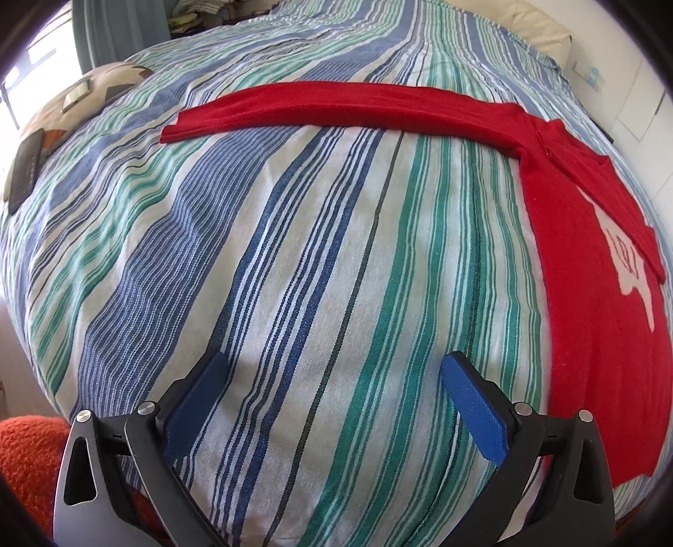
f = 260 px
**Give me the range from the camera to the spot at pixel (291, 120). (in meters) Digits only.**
0.169

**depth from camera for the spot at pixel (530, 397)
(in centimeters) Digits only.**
9.3

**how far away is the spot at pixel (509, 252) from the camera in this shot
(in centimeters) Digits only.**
13.2

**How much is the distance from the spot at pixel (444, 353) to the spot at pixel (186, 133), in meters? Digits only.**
0.241

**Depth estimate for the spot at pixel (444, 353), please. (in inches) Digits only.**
4.1

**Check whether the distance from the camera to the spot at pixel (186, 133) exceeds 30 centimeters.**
No

